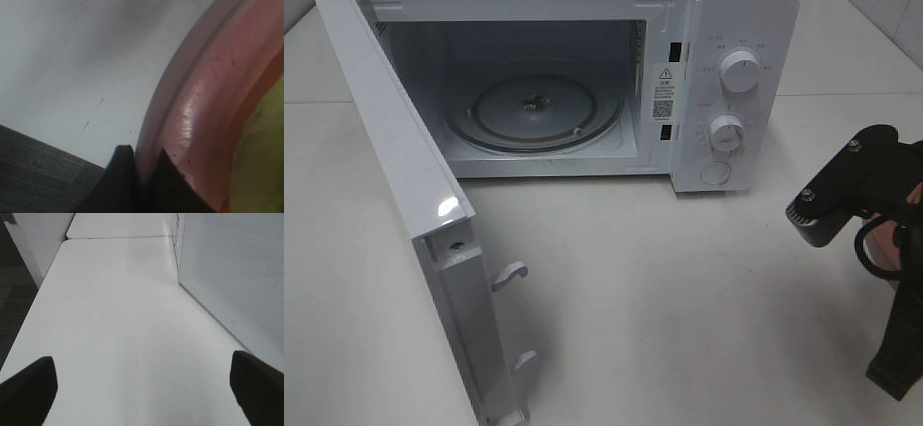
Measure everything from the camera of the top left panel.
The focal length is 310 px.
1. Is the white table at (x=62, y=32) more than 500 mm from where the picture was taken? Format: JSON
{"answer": false}
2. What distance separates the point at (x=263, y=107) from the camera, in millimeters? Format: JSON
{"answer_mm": 129}
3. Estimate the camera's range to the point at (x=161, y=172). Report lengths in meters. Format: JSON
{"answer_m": 0.095}
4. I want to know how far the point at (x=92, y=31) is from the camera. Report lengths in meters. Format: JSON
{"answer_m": 0.231}
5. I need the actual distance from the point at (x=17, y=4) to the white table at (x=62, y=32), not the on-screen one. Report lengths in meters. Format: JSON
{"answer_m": 0.035}
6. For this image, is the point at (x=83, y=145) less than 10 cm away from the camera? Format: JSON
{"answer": false}
